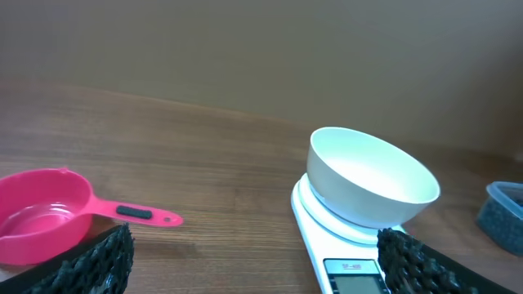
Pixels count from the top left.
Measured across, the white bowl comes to 13.7 centimetres.
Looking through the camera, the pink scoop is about 27.5 centimetres away.
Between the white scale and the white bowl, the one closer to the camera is the white scale.
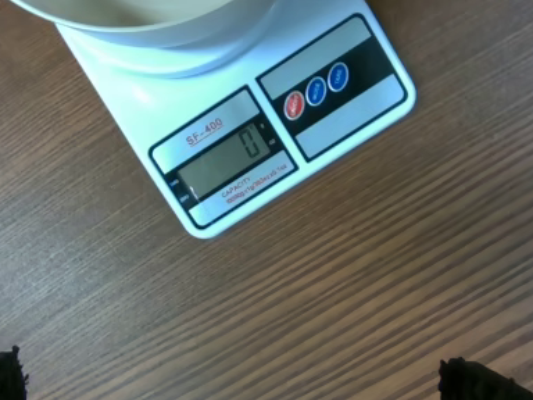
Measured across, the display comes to 1.9 centimetres.
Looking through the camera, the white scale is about 25.2 centimetres away.
